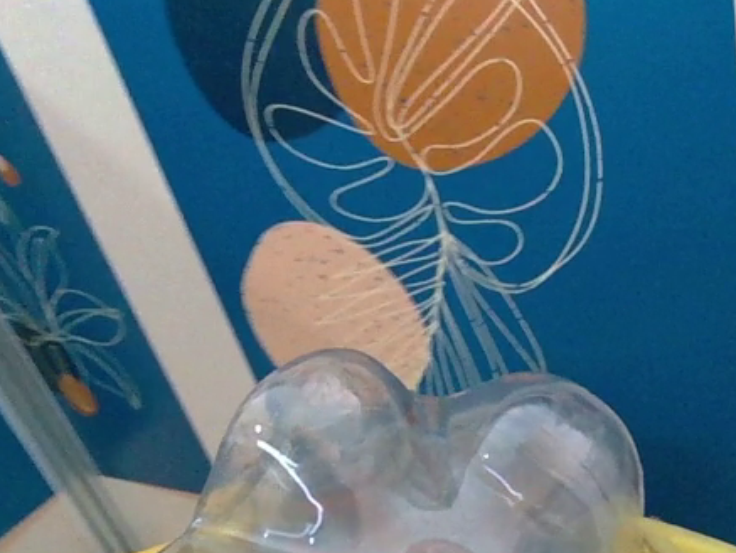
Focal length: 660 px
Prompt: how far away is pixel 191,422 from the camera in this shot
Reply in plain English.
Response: From the viewpoint of this photo, pixel 191,422 is 0.702 m away.

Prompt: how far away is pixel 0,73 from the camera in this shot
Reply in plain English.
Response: From the viewpoint of this photo, pixel 0,73 is 0.594 m away.

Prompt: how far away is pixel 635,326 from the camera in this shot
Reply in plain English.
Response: From the viewpoint of this photo, pixel 635,326 is 0.383 m away.

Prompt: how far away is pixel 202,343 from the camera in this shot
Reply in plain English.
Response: From the viewpoint of this photo, pixel 202,343 is 0.623 m away.

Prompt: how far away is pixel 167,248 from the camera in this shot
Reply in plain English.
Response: From the viewpoint of this photo, pixel 167,248 is 0.585 m away.

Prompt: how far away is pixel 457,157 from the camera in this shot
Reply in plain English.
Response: From the viewpoint of this photo, pixel 457,157 is 0.399 m away.

